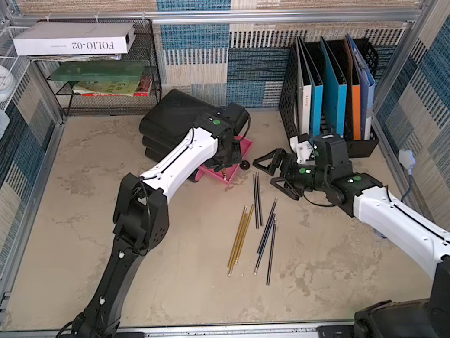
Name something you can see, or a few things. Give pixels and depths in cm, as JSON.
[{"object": "black plastic file organizer", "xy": [324, 89], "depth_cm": 87.2}, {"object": "green book", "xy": [130, 72], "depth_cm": 101.7}, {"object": "white folio box", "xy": [72, 42], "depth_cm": 79.8}, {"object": "black mesh shelf rack", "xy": [128, 84], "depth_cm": 103.8}]
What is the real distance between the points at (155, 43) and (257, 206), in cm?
58.7
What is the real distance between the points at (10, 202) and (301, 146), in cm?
83.6
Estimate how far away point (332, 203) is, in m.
0.647
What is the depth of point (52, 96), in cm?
101.6
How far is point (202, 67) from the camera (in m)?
1.132
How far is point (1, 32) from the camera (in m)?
0.895
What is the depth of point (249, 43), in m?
1.063
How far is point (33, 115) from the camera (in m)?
1.103
